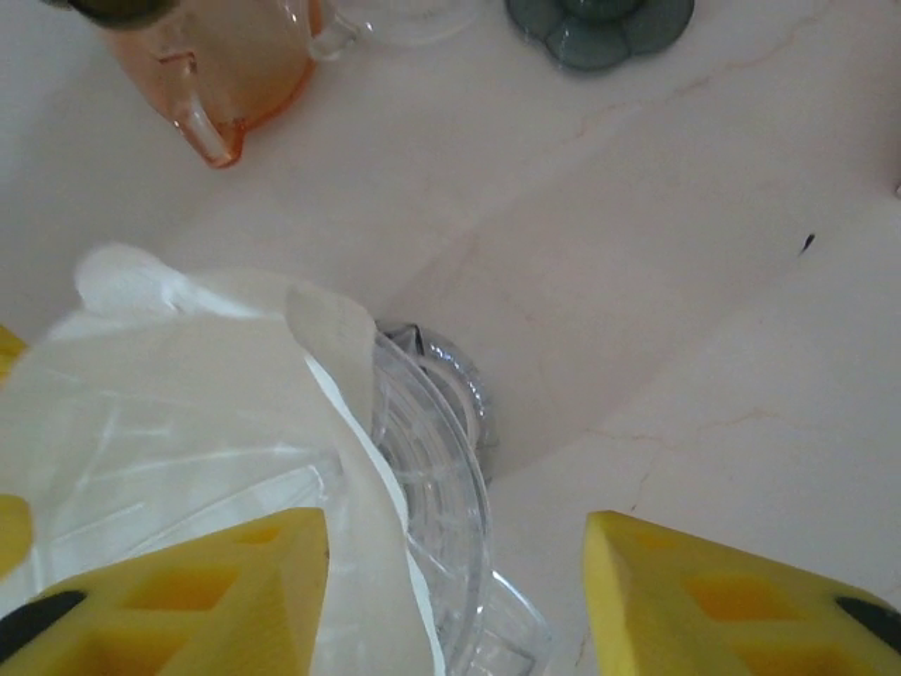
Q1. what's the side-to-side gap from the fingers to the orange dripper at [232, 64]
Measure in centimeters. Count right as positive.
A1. -9.9

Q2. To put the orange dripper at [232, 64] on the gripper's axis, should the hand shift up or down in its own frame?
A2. up

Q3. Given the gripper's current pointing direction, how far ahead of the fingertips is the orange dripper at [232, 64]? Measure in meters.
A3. 0.203

